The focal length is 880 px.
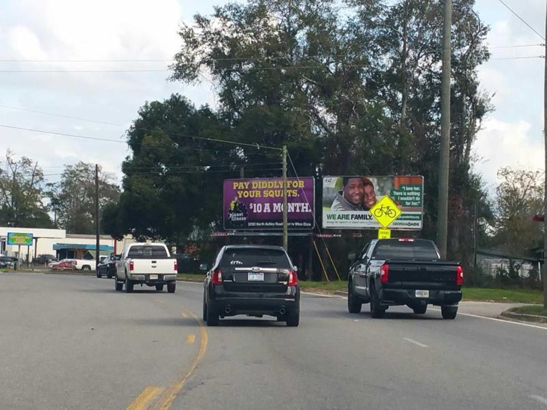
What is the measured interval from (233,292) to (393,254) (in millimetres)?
6107

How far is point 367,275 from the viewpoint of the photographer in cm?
2238

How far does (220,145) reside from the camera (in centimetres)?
6106

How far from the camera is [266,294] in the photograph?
18.3 meters

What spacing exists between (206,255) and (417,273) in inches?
1697

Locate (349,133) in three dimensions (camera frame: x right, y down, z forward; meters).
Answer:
(4.58, -4.35, 53.47)

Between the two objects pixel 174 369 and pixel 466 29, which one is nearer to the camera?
pixel 174 369

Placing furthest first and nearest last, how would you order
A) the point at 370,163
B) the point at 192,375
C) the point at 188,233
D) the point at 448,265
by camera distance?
the point at 188,233
the point at 370,163
the point at 448,265
the point at 192,375

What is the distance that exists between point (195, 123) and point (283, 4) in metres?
11.3

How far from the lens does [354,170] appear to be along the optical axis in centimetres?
5450

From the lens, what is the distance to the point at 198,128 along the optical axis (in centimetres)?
6306

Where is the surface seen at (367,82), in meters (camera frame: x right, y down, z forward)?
(6.17, -8.02, 57.81)

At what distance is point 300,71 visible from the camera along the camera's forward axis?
185 feet

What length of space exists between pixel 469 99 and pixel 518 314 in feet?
115

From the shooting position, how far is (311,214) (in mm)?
51812

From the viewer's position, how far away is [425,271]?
21125 mm

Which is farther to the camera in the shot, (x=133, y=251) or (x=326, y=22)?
(x=326, y=22)

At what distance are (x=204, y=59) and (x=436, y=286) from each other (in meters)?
42.0

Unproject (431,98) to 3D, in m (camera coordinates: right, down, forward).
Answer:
(10.32, -6.95, 57.56)

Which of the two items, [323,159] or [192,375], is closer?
[192,375]

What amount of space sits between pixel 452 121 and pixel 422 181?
398 inches

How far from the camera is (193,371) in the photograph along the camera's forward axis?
1201 centimetres

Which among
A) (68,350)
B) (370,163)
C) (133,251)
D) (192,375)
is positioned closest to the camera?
(192,375)
